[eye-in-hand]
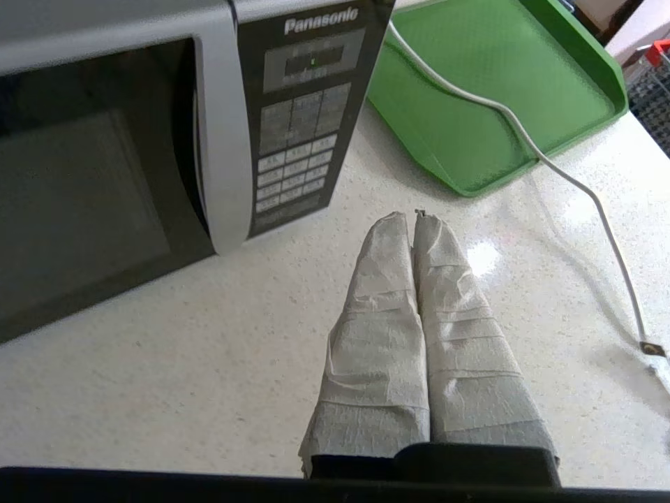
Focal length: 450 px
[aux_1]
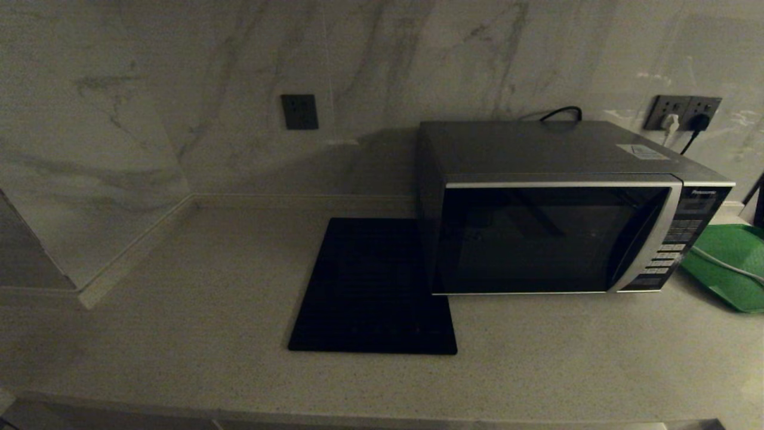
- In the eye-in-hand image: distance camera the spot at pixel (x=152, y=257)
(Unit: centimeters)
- 36.3 cm
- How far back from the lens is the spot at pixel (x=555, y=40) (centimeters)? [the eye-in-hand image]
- 66.2 cm
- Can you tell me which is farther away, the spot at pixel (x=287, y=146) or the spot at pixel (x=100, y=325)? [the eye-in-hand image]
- The spot at pixel (x=100, y=325)
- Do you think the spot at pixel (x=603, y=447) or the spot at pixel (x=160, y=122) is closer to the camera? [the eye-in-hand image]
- The spot at pixel (x=160, y=122)
